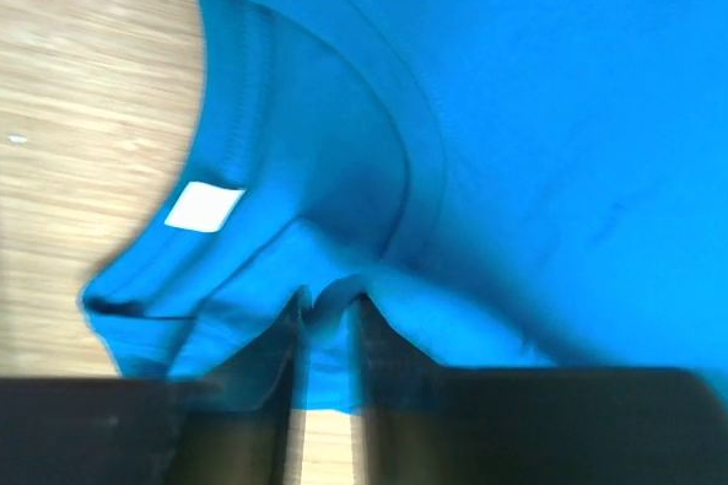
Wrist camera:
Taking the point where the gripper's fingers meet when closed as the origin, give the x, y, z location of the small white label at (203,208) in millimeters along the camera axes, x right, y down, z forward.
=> (-54, -32, 50)
